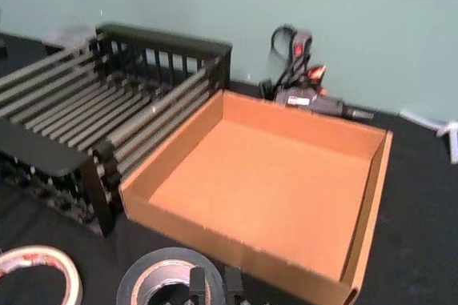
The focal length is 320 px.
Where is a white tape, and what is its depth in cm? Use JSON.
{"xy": [26, 258], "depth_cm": 26.5}
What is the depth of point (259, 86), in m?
0.456
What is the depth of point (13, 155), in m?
0.237
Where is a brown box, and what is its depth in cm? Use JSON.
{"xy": [266, 177], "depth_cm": 33.8}
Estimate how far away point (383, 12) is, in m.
0.359
